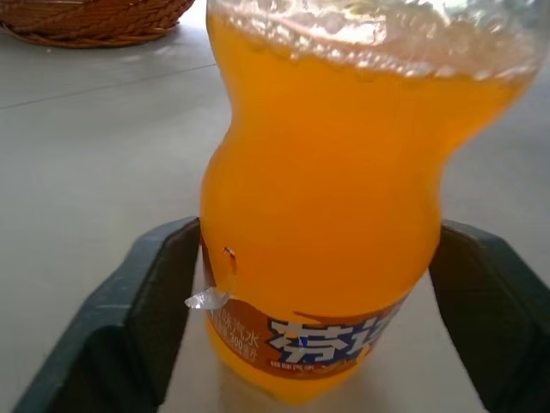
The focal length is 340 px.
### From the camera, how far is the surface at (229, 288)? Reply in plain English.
The surface at (229, 288) appears at a camera distance of 8.0 cm.

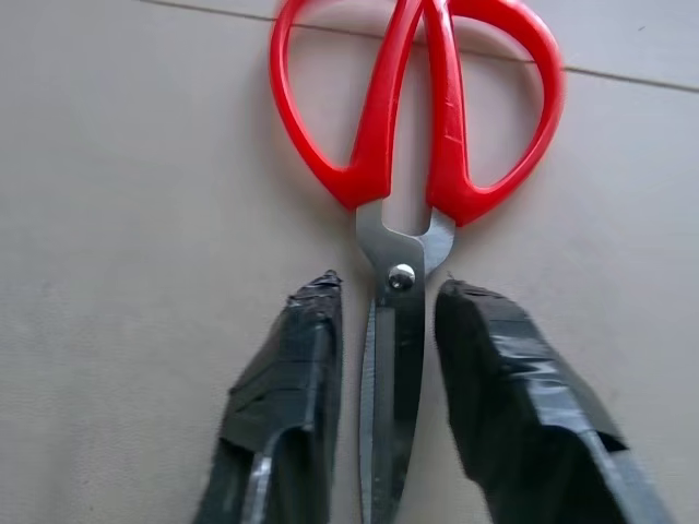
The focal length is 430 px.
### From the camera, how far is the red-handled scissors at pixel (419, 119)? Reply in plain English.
The red-handled scissors at pixel (419, 119) appears at a camera distance of 13.4 cm.

